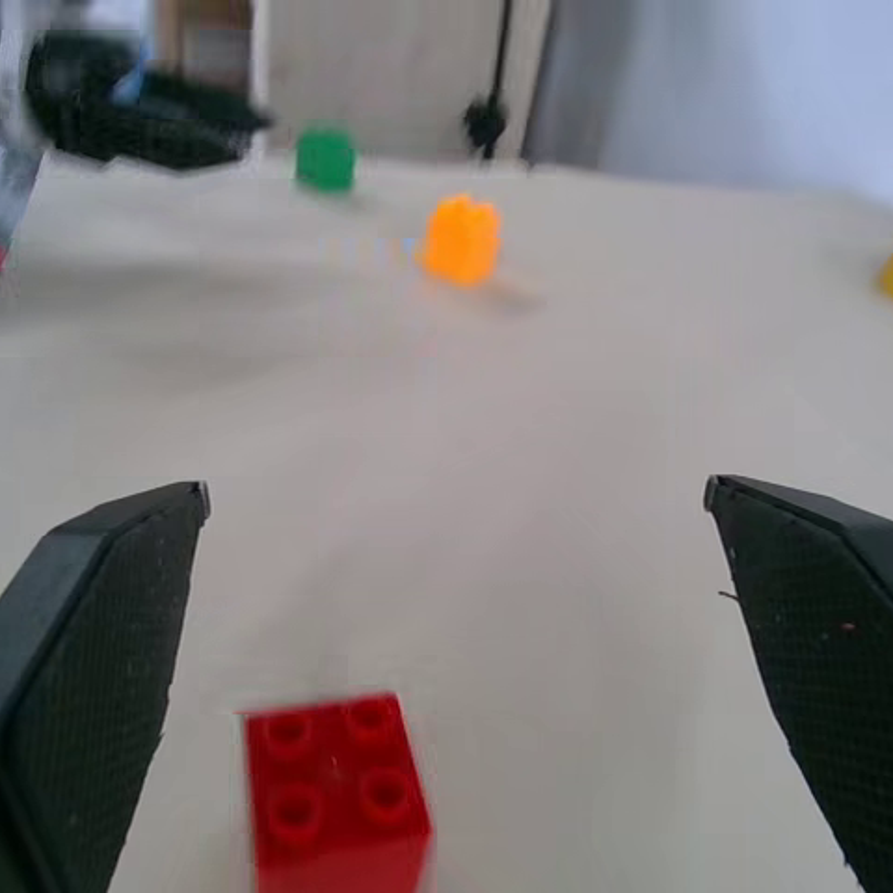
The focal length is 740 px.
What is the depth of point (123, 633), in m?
0.07
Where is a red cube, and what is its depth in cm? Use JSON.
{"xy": [339, 815], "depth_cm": 12.3}
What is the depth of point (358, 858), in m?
0.12
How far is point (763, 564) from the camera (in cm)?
9.0
